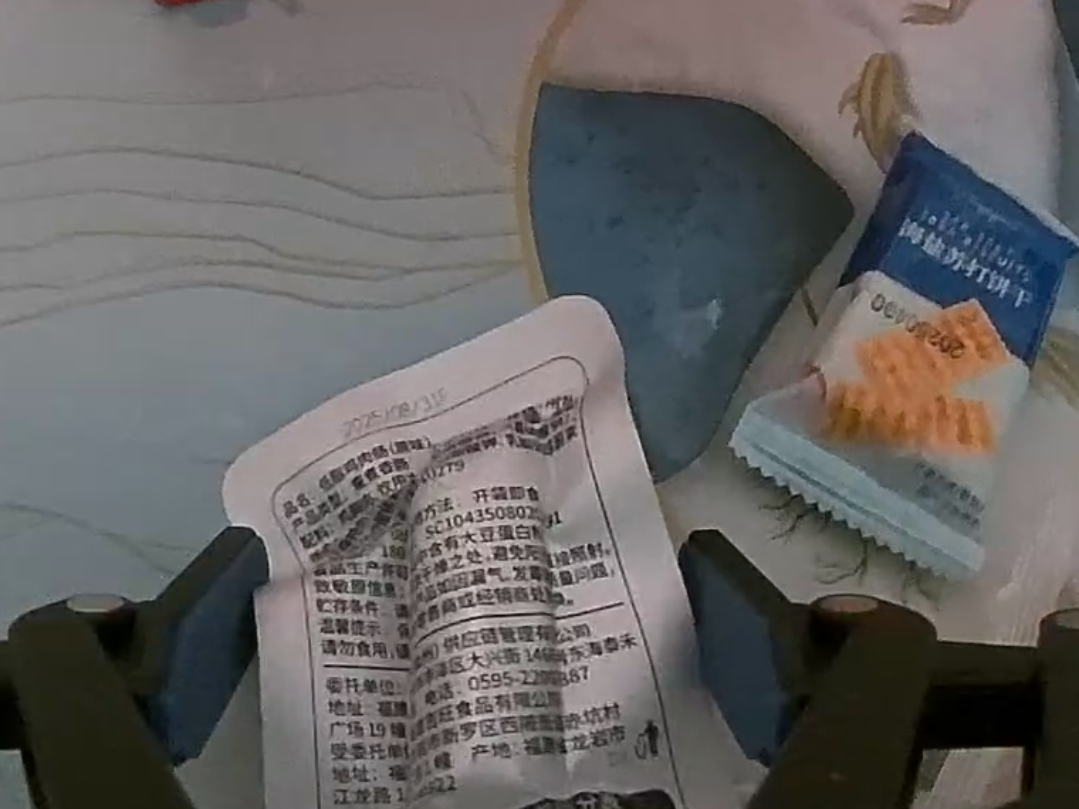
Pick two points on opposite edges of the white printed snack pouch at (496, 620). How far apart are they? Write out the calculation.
Actual size ≈ 5.7 cm
Endpoints: (263, 694), (674, 564)
Apparent size = √((674 − 263)² + (694 − 564)²) = 431 px
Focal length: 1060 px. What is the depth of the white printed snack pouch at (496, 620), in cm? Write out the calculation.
Depth = focal length × actual size / apparent size = 1060 × 5.7 / 431 = 14.0 cm
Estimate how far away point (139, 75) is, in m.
0.221
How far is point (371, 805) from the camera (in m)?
0.121
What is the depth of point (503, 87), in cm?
22.5
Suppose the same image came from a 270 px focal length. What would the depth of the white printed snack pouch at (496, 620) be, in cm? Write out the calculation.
Depth = focal length × actual size / apparent size = 270 × 5.7 / 431 = 3.6 cm
